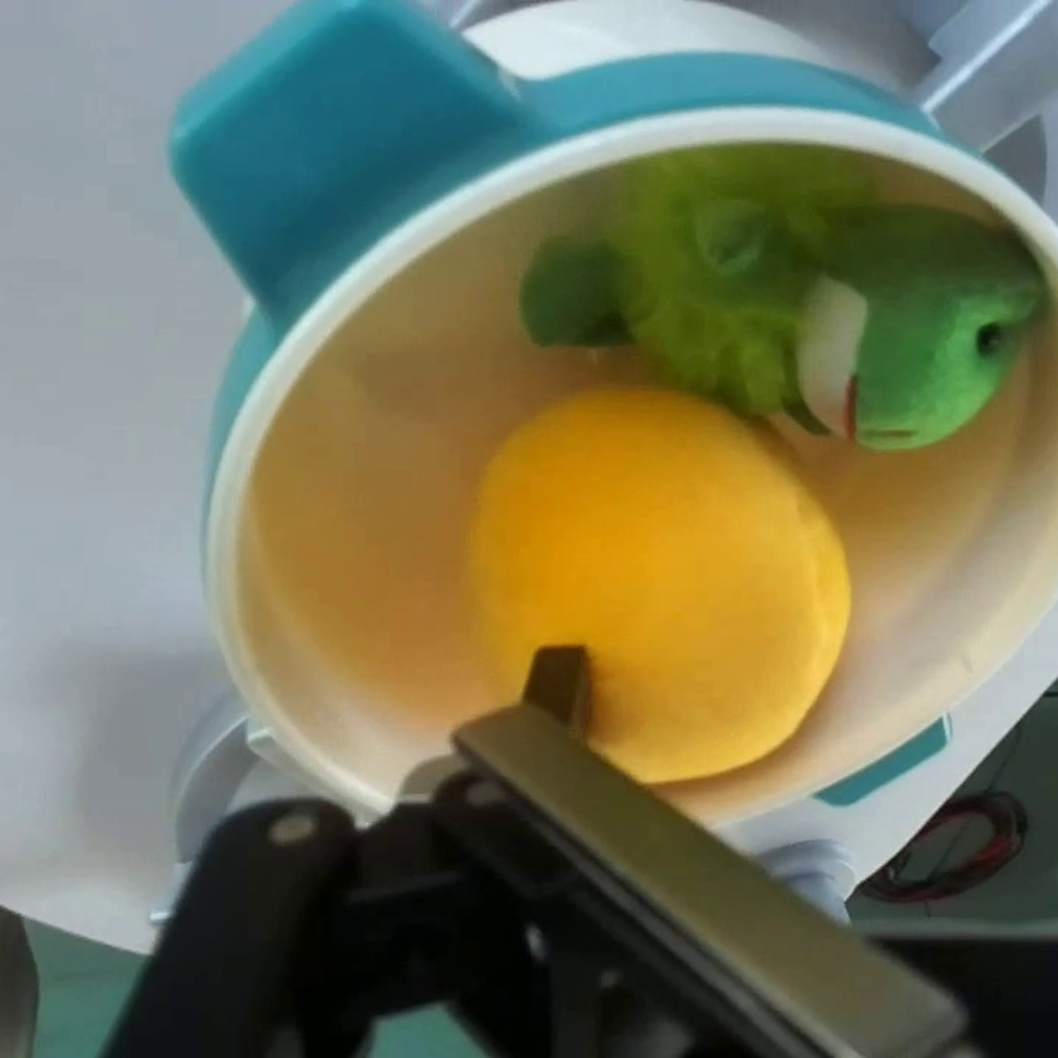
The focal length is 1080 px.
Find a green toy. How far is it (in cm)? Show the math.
Position in the image: (825, 306)
Opposite edges: (612, 221), (1013, 359)
Size in pixels = √((1013 − 612)² + (359 − 221)²) = 424 px
Actual size ≈ 5.7 cm
Distance from the camera = focal length × actual size / size in pixels = 1080 × 5.7 / 424 = 14.5 cm
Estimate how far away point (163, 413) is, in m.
0.205
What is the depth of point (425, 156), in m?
0.104
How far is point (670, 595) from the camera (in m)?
0.156
